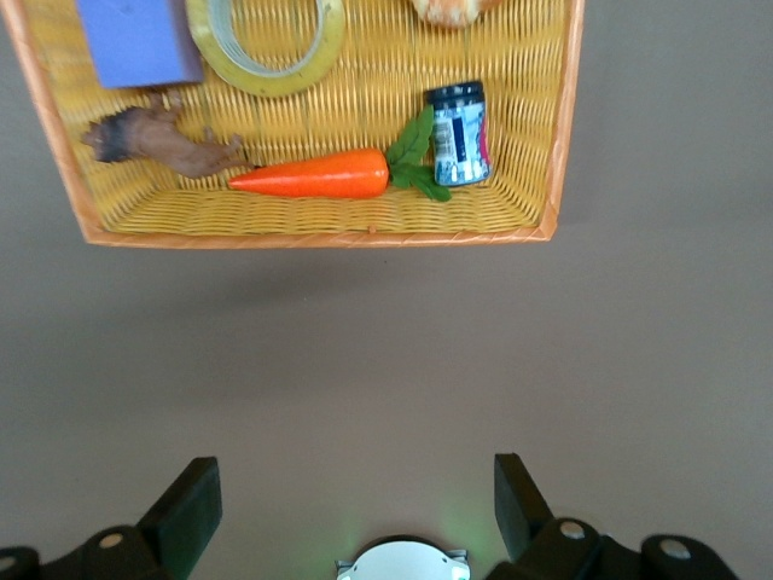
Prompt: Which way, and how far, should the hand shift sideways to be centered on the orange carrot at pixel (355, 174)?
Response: 15 millimeters left, approximately.

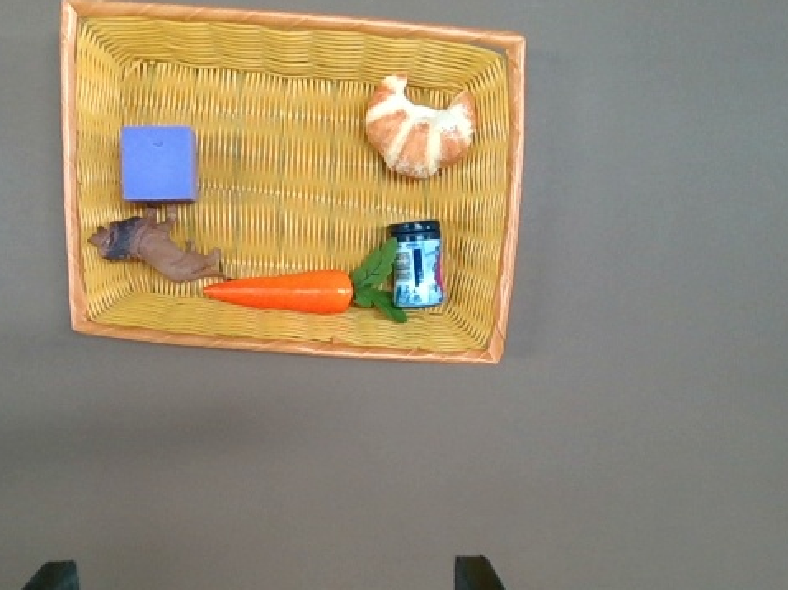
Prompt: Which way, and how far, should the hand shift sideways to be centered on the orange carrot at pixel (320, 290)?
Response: 23 millimeters right, approximately.

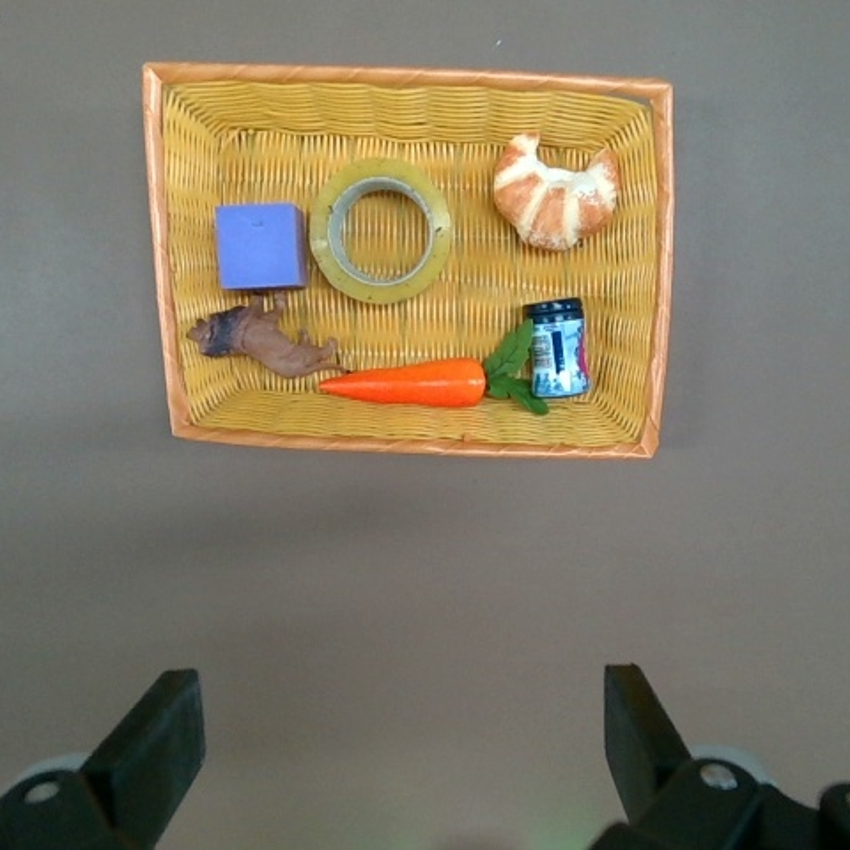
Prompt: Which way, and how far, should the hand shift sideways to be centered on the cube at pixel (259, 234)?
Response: 131 millimeters left, approximately.

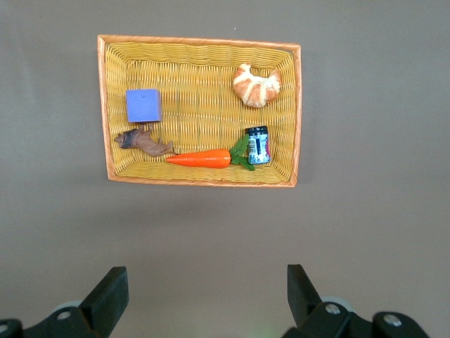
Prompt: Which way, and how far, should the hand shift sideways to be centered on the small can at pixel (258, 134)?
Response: 81 millimeters right, approximately.

